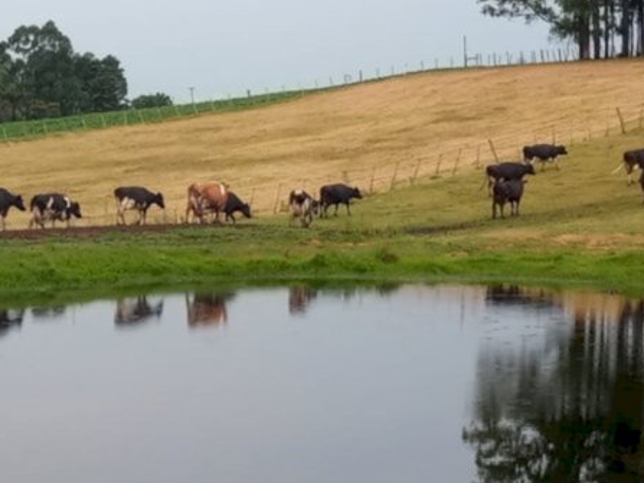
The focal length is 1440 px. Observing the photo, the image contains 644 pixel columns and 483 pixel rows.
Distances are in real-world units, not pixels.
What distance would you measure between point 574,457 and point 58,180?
42447mm

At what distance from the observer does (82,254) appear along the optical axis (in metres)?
34.6

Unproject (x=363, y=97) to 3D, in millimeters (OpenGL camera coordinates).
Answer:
(2207, 7599, -76143)

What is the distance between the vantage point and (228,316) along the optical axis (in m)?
28.0

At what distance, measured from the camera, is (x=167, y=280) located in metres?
33.6

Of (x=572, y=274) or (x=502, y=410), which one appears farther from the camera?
(x=572, y=274)

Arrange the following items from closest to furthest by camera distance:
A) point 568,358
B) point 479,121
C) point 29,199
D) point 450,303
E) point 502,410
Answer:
point 502,410 < point 568,358 < point 450,303 < point 29,199 < point 479,121

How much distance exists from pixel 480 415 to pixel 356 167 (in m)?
35.7

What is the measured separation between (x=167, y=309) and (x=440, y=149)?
28188 millimetres

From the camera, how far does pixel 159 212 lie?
47931 mm

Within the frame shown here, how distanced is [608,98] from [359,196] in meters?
20.0

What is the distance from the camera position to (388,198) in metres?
46.4

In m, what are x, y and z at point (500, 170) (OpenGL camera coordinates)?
(5.67, 2.24, -45.70)

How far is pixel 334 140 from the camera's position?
6134 centimetres

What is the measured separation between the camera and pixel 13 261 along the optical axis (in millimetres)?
33341

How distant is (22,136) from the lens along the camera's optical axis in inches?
3010

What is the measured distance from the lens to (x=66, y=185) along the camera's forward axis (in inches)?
2155

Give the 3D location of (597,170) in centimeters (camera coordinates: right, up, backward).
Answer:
(914, 234, -4779)

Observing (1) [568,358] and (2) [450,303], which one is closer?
(1) [568,358]

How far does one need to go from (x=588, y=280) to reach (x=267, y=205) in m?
16.9

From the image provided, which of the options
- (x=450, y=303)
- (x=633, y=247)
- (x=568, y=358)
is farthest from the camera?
(x=633, y=247)

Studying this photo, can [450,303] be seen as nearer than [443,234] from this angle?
Yes

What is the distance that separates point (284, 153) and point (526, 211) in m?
18.3
